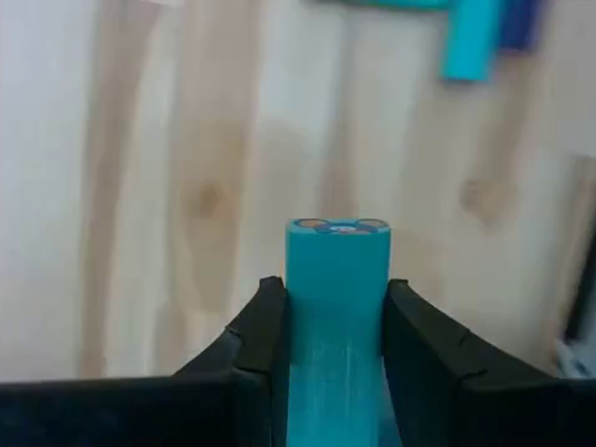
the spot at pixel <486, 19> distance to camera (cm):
21.6
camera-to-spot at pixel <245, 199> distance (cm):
23.2
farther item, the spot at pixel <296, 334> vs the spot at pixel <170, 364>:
spot at pixel <170, 364>
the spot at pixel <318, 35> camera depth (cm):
22.0
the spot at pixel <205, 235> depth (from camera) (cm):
23.3
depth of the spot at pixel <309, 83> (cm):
22.4
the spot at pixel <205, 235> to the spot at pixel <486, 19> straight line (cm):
19.6
